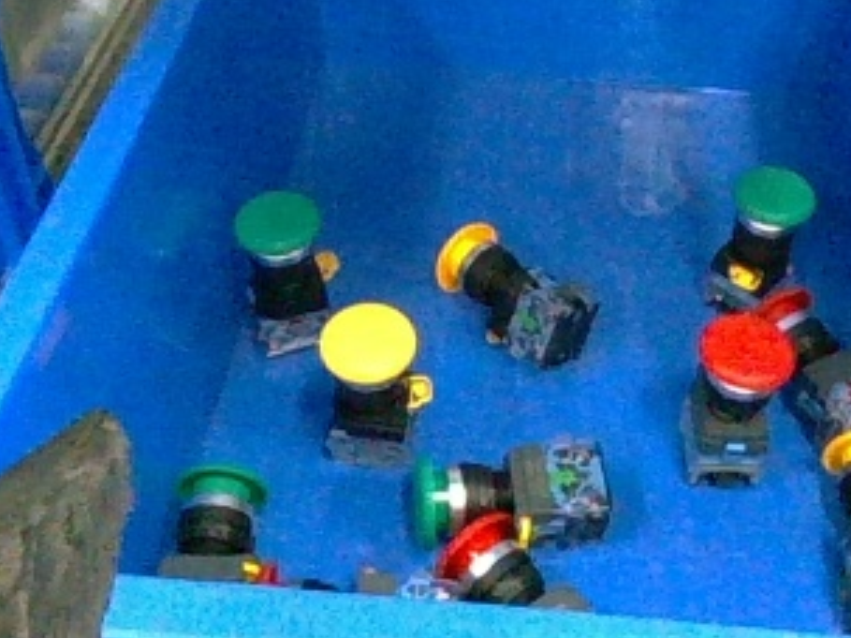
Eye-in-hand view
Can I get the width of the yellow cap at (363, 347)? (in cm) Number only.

3.9

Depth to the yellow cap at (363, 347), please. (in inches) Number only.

17.6

